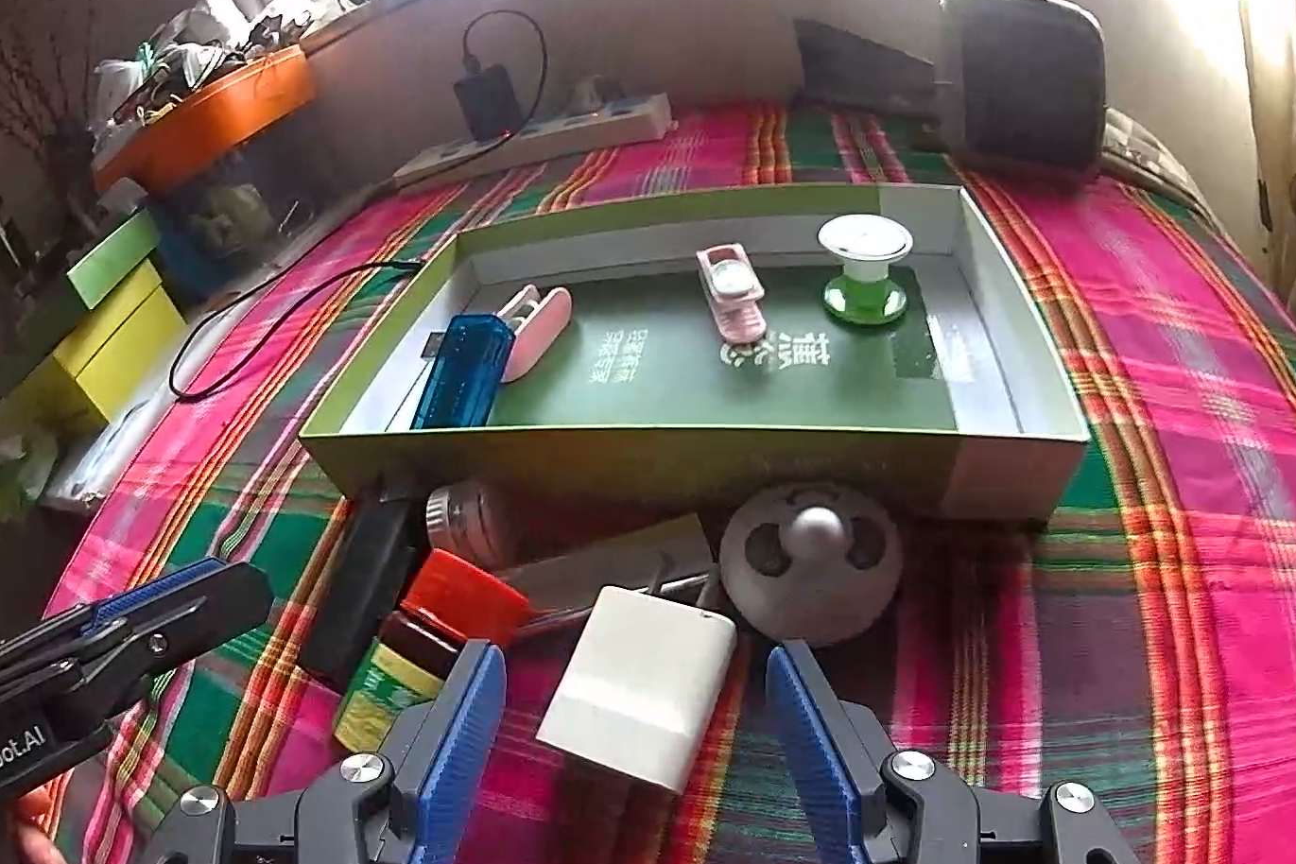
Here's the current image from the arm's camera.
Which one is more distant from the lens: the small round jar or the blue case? blue case
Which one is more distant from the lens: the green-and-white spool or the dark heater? dark heater
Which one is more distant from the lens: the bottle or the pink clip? pink clip
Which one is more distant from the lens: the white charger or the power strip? power strip
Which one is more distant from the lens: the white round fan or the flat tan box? flat tan box
